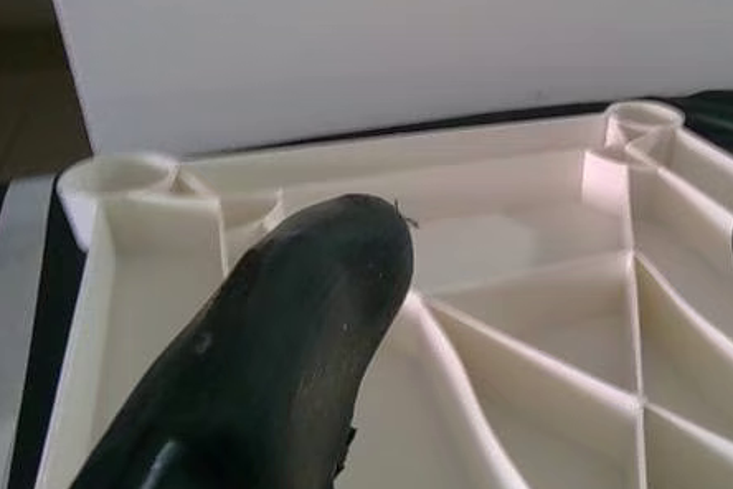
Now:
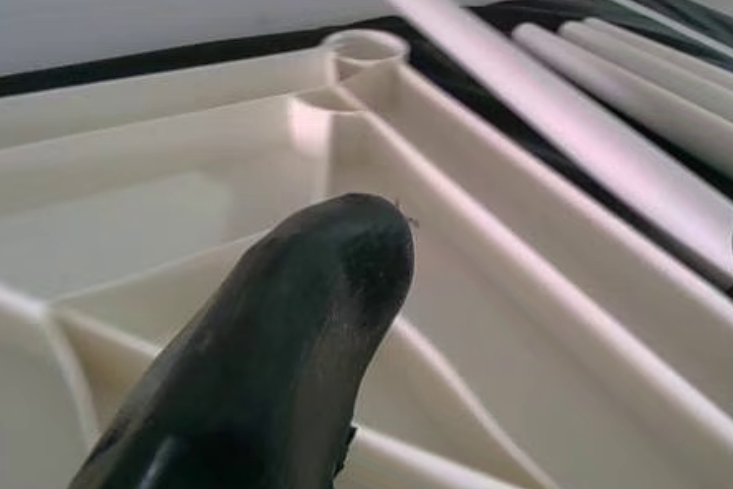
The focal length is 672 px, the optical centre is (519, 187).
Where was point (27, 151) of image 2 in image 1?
[381, 180]
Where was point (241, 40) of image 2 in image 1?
[528, 110]
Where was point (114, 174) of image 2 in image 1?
[447, 204]
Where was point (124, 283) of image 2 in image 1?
[471, 289]
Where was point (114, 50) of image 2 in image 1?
[430, 112]
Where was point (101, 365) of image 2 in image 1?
[474, 347]
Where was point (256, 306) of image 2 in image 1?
on the gripper
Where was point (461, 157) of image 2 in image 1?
out of view
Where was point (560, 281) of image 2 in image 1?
out of view
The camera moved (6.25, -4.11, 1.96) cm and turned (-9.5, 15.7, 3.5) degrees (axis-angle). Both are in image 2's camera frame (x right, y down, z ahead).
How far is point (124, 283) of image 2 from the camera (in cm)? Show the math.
Same point in image 1: (471, 289)
Lens distortion: small
Without the rotation = (471, 289) rotated by (9.5, -15.7, -3.5) degrees = (282, 188)
Disparity in x = 282 - 124 = 158 px
Pixels from centre = 282 - 519 = -237 px
Depth = (focal length * move right - pixels from centre * move ahead) / disparity = (672 * 6.25 - (-237) * 1.96) / 158 = (4200 - (-464.52)) / 158 = 4664.52 / 158 = 29.5 cm
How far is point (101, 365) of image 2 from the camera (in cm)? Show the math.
Same point in image 1: (474, 347)
Lens distortion: small
Without the rotation = (474, 347) rotated by (9.5, -15.7, -3.5) degrees = (291, 246)
Disparity in x = 291 - 101 = 190 px
Pixels from centre = 291 - 519 = -228 px
Depth = (focal length * move right - pixels from centre * move ahead) / disparity = (672 * 6.25 - (-228) * 1.96) / 190 = (4200 - (-446.88)) / 190 = 4646.88 / 190 = 24.5 cm
